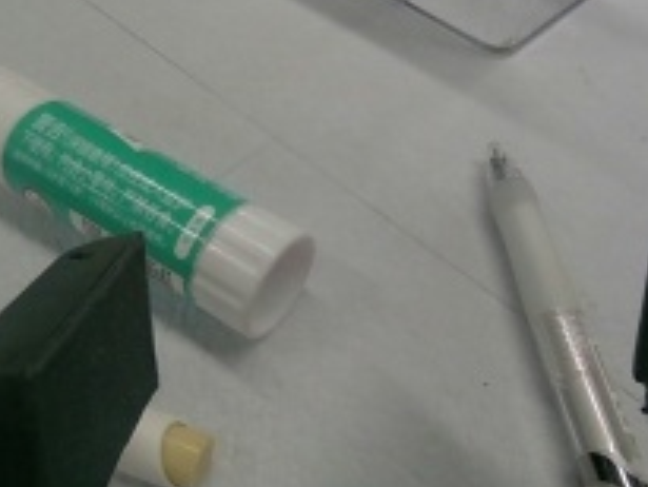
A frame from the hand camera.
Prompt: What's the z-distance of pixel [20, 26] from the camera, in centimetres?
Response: 22.2 cm

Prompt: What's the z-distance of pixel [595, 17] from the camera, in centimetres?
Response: 22.9 cm

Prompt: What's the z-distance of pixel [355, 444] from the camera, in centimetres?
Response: 13.9 cm

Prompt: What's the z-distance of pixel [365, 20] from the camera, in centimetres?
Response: 22.6 cm

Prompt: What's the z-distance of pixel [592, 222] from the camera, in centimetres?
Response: 17.5 cm

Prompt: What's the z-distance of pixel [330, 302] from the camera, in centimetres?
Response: 15.9 cm

